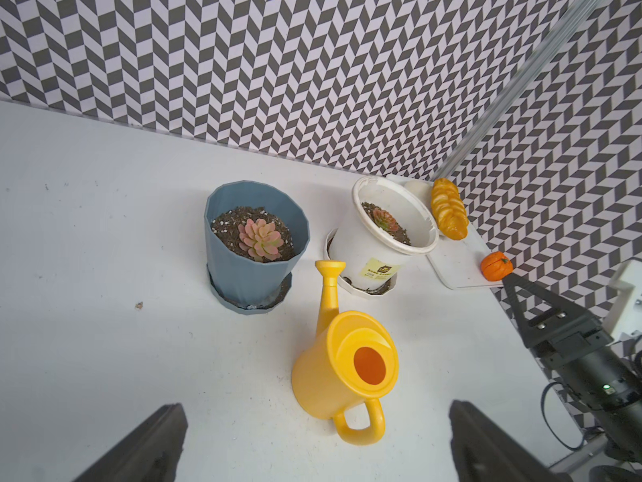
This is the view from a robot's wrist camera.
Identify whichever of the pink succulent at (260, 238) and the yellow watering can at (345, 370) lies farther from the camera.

The pink succulent.

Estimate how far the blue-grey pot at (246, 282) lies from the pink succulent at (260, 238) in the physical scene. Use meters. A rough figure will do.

0.06 m.

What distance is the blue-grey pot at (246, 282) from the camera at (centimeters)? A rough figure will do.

35 cm.

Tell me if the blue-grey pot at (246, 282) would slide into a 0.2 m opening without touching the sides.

Yes.

